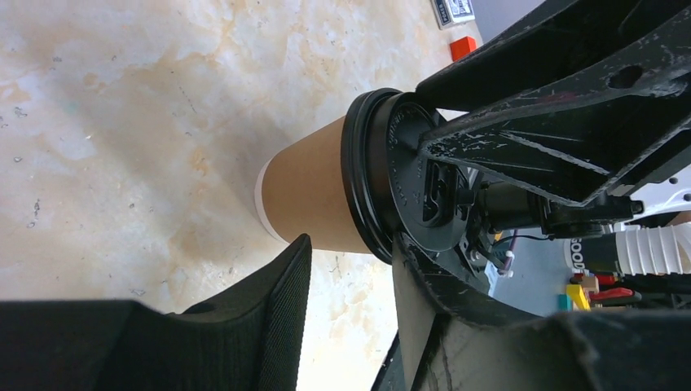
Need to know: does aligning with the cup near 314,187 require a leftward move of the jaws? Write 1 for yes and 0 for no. 1
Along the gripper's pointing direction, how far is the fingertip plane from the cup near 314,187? About 1.0 in
